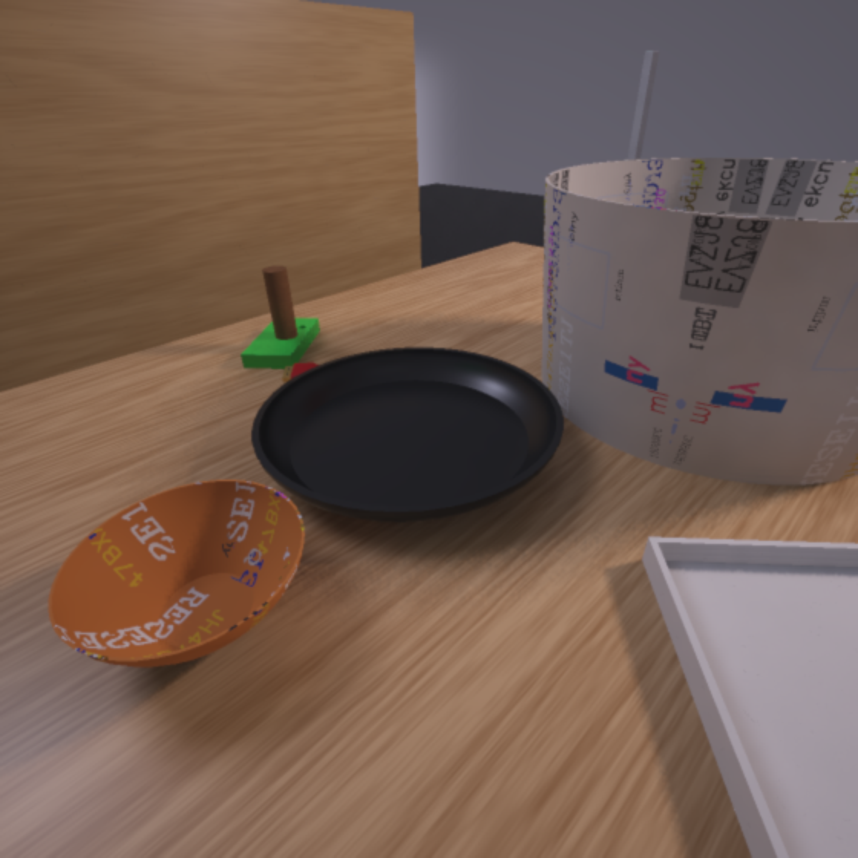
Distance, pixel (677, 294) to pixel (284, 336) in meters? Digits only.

0.32

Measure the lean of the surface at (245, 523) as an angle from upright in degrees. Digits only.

39

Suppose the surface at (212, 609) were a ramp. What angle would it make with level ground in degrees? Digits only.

0

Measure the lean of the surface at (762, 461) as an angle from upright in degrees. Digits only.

5

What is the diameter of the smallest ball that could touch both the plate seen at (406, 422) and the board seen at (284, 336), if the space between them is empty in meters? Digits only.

0.06

